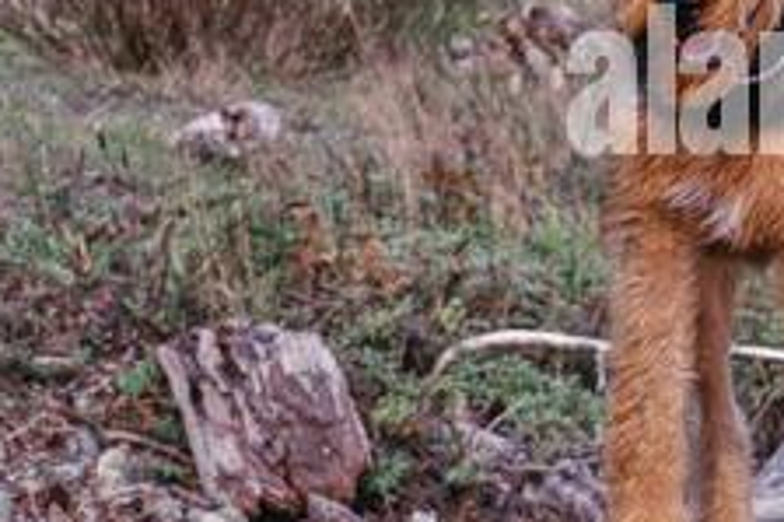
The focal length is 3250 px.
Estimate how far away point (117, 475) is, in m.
7.406
